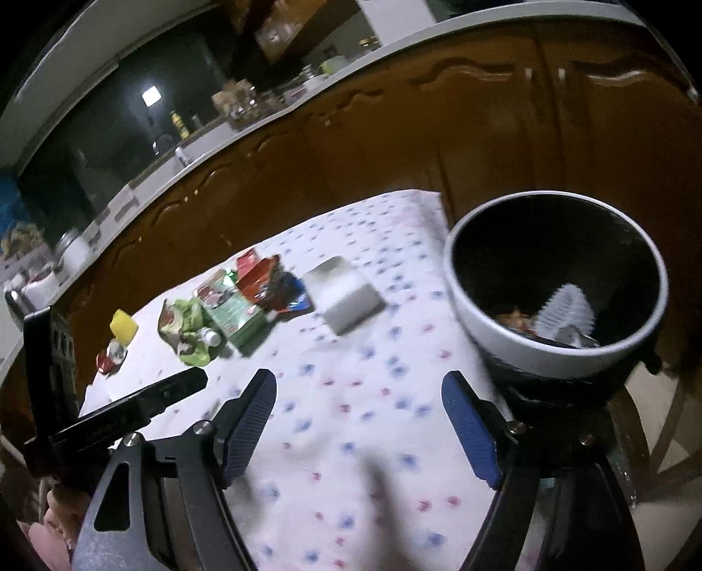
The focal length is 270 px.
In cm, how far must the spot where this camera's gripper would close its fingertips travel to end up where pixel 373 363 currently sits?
6.9

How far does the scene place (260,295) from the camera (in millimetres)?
279

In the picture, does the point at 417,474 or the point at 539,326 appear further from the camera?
the point at 539,326

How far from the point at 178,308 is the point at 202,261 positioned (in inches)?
49.52

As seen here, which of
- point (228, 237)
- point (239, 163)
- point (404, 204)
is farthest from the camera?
point (228, 237)

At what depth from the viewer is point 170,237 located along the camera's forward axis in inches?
47.54

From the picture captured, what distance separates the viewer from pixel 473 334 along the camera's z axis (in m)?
0.18

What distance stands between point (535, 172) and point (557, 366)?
1.795 ft

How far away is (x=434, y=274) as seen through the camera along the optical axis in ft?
0.77

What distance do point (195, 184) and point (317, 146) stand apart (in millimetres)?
696

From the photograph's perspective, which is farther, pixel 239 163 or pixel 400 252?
pixel 239 163

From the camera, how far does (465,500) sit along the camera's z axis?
0.10 metres

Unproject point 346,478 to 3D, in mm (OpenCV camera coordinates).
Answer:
(-6, 108, 141)

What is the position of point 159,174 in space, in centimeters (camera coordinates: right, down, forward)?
(-137.8, -89.8, 136.6)

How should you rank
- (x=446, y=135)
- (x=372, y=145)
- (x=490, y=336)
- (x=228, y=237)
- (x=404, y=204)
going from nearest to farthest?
(x=490, y=336) < (x=404, y=204) < (x=446, y=135) < (x=372, y=145) < (x=228, y=237)

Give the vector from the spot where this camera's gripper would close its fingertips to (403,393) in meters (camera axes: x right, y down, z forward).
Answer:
(0.030, 0.023, 0.038)

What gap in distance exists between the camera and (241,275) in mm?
307

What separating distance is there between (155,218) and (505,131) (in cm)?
157.2

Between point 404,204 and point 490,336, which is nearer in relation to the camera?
point 490,336

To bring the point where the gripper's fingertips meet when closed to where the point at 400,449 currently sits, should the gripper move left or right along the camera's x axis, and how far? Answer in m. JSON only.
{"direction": "right", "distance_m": 0.025}

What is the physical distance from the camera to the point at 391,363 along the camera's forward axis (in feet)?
0.62

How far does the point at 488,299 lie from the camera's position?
0.875 feet

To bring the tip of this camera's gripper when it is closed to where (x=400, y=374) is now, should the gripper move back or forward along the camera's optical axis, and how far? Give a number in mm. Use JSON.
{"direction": "forward", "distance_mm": 50}

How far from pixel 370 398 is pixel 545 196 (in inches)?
10.37

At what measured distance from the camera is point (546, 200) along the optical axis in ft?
0.72

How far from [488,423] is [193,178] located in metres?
1.57

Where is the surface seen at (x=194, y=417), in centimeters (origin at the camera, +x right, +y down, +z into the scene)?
(-16.8, 12.0, 22.6)
